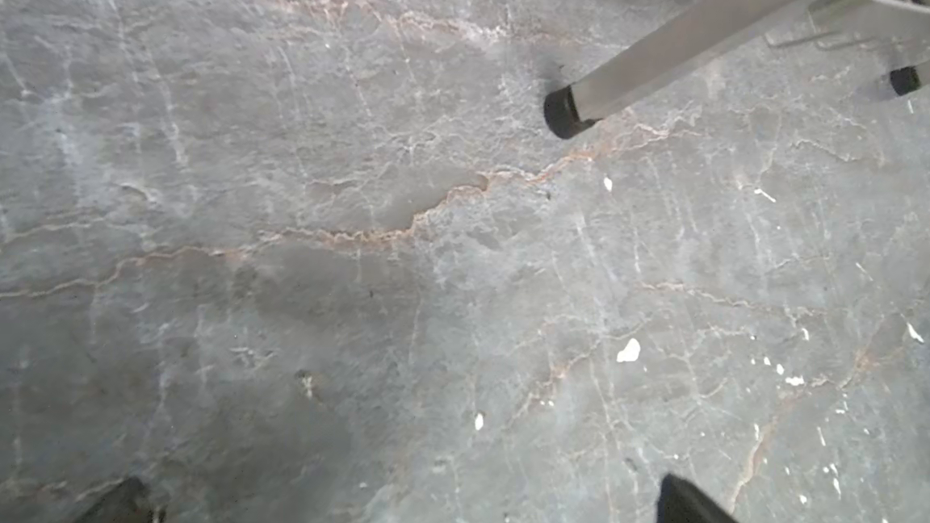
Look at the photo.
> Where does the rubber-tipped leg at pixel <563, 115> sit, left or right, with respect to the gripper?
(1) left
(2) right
(2)
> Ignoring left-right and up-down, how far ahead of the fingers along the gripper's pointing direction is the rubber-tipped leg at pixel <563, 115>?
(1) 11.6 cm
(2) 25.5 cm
(1)
